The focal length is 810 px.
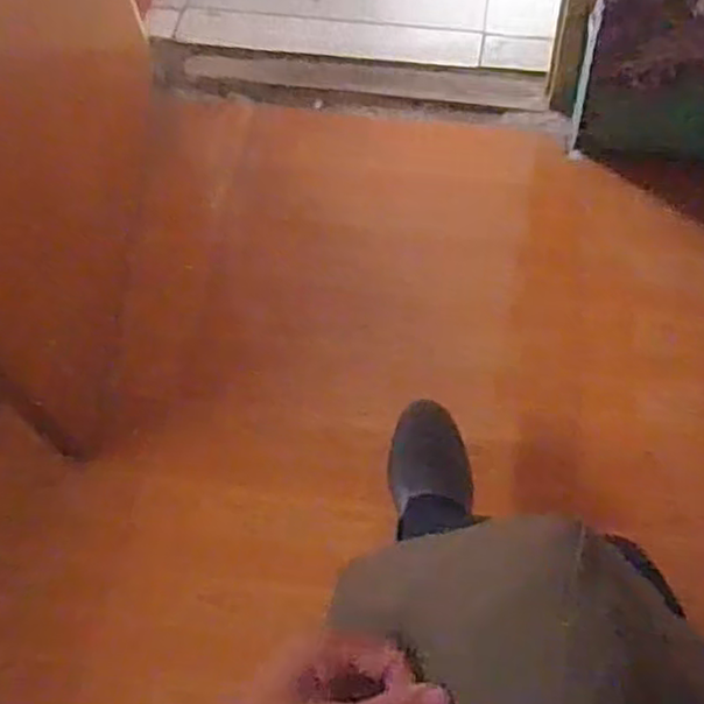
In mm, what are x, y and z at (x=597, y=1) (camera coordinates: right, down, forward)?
(363, -518, 1143)

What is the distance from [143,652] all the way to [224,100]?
0.917m

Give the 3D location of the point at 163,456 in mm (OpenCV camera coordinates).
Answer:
(-288, 159, 1307)

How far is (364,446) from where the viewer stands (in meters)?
1.340

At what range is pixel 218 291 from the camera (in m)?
1.460

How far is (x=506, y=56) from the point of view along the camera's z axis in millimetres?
1457

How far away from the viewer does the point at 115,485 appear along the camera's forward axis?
1287 millimetres

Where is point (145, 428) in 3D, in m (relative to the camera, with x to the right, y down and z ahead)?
(-0.320, 0.116, 1.318)

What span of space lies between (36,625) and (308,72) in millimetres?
1029

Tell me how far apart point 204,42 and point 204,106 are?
169mm

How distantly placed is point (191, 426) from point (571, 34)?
872mm

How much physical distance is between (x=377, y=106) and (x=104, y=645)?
999 mm

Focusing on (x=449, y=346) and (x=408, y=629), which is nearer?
(x=408, y=629)

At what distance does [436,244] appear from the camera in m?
1.462

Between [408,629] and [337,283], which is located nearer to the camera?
[408,629]

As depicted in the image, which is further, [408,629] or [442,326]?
[442,326]

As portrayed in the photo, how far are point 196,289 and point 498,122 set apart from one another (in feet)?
2.032

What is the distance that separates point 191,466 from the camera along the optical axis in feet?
4.276

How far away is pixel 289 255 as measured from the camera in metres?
1.479

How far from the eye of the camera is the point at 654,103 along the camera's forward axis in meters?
1.193

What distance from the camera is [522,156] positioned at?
1.418 metres
